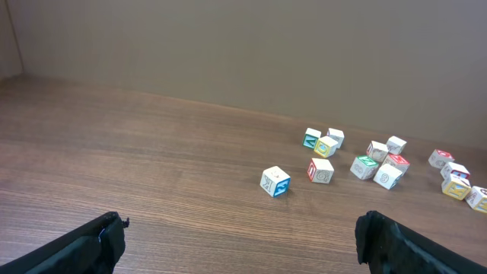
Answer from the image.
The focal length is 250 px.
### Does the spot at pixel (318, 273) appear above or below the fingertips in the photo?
below

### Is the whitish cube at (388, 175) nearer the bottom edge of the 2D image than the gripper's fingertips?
no

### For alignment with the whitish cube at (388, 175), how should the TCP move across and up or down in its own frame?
right: 24.9cm / down: 17.3cm

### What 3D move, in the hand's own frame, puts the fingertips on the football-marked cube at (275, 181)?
right: 4.4cm / down: 14.1cm / forward: 22.1cm

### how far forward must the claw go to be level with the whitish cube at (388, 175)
28.3cm

